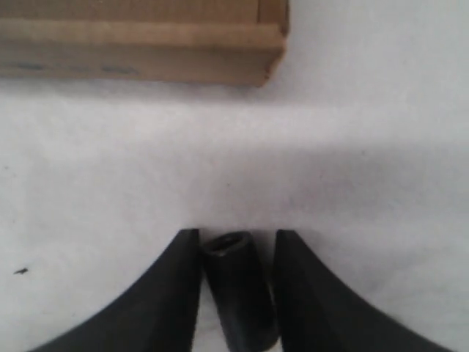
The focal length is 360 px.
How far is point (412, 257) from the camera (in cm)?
12.6
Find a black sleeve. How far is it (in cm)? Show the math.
Pixel: (238, 294)
Edges: (215, 302), (267, 285)
Apparent size = √((267 - 215)² + (302 - 285)²) = 55 px
Real size ≈ 1.6 cm
Distance = focal length × real size / apparent size = 360 × 1.6 / 55 = 10.5 cm
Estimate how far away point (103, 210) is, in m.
0.120
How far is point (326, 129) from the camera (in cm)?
12.3
